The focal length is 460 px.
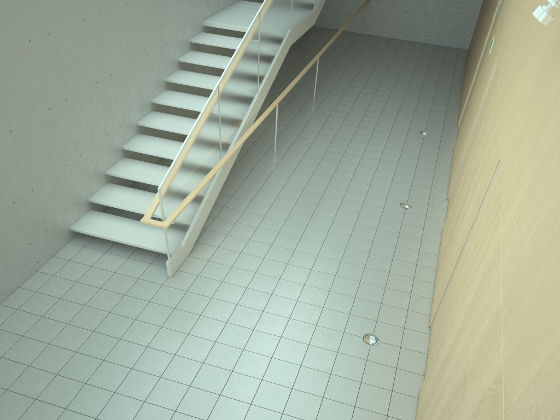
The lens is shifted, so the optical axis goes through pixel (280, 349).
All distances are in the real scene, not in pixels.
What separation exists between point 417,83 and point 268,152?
5.37m

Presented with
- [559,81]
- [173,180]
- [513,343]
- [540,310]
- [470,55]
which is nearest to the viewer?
[540,310]

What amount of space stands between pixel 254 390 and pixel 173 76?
18.4 ft

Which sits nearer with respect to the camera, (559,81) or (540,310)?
(540,310)

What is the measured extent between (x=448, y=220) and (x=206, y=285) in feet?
11.2

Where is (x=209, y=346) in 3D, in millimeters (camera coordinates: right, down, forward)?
(-762, -22, 4997)

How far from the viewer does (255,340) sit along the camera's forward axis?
5.10 m

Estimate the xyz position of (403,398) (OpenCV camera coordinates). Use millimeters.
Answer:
(1241, 496, 4676)

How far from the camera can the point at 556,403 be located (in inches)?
62.4

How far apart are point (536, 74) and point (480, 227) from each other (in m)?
1.16

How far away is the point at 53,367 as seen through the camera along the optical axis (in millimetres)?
4691

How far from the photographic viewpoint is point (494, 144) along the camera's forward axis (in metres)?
4.30

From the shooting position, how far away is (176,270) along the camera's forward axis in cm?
582

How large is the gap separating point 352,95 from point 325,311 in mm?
7160

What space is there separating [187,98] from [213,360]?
4642 mm

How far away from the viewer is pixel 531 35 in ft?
13.0

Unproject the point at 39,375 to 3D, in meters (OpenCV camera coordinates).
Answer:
(-2.39, 0.27, 4.61)

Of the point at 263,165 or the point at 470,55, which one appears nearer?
the point at 263,165

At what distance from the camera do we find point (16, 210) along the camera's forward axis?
5.13 meters

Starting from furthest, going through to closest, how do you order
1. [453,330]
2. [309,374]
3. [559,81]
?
[309,374] > [453,330] > [559,81]

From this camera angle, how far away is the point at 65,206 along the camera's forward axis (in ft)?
19.2

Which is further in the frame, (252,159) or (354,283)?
(252,159)

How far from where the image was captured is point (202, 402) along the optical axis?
14.8 ft
